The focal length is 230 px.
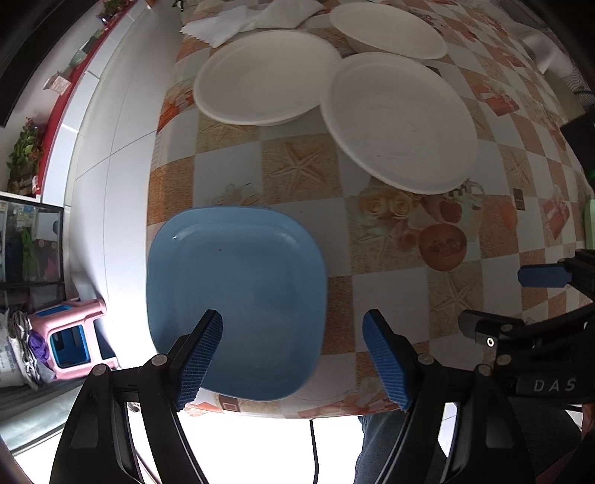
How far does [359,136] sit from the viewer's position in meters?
0.145

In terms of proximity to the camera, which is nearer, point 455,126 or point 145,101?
point 455,126

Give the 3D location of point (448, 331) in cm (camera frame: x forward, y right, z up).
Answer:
(17.3, 14.9, -7.2)

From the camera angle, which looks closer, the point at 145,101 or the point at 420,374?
the point at 420,374

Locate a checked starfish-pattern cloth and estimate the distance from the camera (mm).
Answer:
(305, 168), 194 mm

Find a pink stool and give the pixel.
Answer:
(70, 335)

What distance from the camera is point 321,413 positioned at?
0.180m

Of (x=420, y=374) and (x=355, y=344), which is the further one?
(x=355, y=344)

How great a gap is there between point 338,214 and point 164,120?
234mm

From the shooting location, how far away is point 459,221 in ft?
0.582

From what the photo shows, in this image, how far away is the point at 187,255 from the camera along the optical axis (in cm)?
19.1

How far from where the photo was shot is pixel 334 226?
0.191 m

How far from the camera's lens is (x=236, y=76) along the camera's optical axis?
0.609 feet

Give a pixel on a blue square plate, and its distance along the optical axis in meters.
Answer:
(237,298), 0.190 meters

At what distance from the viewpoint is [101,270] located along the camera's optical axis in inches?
37.05

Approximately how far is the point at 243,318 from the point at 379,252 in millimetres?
129

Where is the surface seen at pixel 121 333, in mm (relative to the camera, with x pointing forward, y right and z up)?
(921, -904, -409)

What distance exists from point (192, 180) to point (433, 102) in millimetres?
233

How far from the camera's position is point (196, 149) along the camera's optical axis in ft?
0.658

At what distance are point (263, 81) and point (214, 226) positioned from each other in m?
0.160
